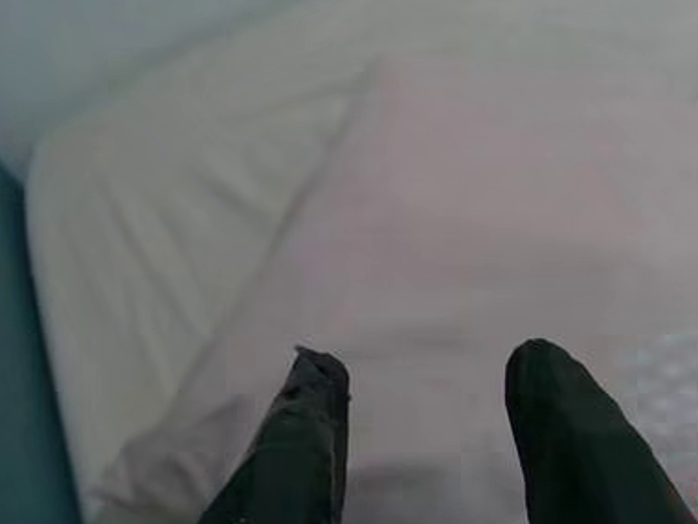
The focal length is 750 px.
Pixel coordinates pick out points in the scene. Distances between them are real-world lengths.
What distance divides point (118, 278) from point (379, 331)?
364 millimetres

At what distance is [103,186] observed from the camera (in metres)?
0.758

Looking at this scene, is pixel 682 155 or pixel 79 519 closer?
pixel 682 155

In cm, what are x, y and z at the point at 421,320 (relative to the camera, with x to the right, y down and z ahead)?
(3.5, 2.8, 36.0)

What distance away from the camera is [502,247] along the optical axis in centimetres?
36.3

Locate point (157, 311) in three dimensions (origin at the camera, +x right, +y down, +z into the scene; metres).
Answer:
(-0.158, 0.041, 0.618)

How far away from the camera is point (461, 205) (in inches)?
15.41

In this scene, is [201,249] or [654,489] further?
[201,249]

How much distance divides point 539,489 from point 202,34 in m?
0.865

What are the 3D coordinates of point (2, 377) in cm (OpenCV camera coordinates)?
(-25.5, 8.5, 54.8)

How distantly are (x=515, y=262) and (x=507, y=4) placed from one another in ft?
1.707

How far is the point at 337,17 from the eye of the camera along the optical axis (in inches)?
33.38

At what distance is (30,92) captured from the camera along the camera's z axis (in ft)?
2.756

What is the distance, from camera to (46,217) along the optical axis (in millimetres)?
749

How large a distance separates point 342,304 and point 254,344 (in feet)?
0.183

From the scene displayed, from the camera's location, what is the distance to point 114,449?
53.7 cm

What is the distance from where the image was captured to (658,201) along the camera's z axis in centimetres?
35.0

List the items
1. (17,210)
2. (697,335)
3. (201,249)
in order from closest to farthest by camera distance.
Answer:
(697,335), (201,249), (17,210)

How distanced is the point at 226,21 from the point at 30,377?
480mm

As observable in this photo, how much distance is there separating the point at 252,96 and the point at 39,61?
0.801 ft

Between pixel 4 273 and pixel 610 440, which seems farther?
pixel 4 273

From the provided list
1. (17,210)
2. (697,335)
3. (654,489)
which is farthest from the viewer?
(17,210)

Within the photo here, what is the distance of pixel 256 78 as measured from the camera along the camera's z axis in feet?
2.661
